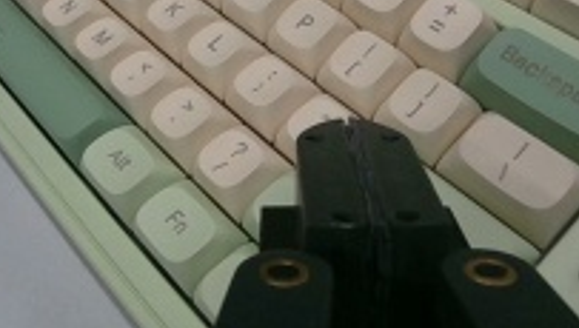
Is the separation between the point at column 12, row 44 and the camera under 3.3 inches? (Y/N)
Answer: N
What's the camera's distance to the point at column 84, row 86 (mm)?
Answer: 163 millimetres
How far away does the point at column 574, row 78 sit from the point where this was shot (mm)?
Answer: 126 millimetres
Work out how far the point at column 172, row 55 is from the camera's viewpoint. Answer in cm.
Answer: 16.4 centimetres
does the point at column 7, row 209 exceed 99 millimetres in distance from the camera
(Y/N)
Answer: Y
